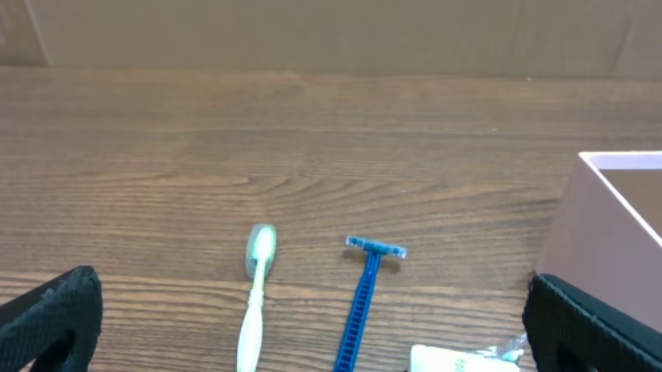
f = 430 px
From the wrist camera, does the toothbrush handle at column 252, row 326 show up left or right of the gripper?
Left
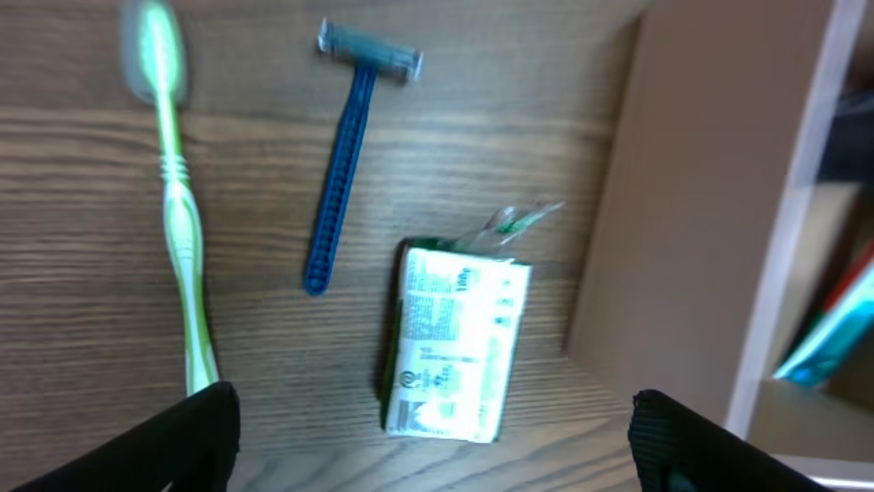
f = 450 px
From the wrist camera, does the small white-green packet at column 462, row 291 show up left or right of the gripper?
Right
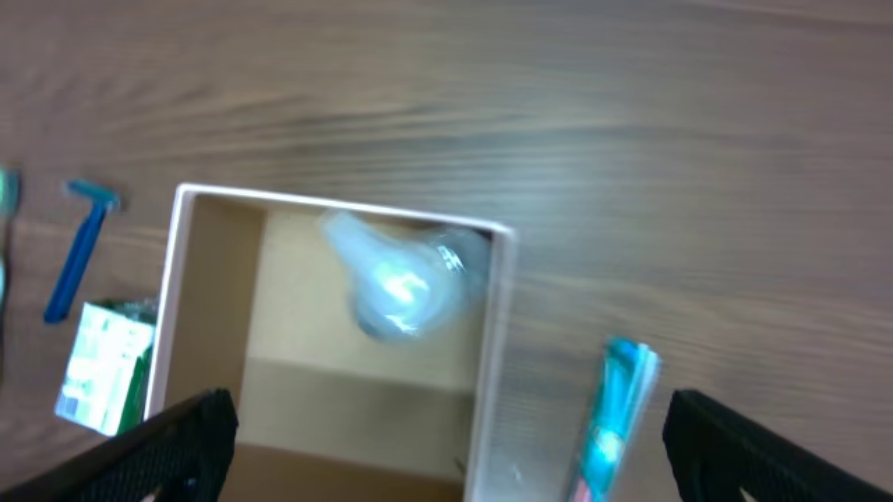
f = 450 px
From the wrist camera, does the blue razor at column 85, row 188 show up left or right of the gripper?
Left
